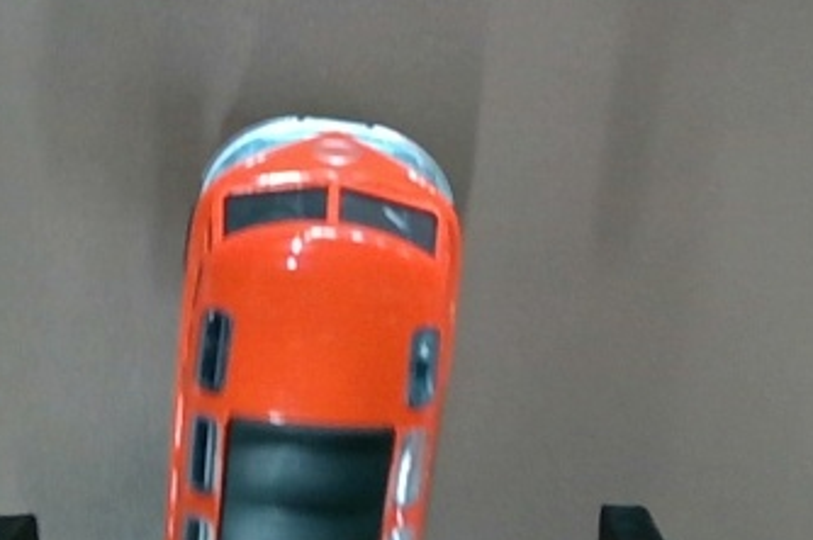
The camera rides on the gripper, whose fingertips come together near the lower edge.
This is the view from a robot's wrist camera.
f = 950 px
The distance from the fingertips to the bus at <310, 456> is 0.8 inches.
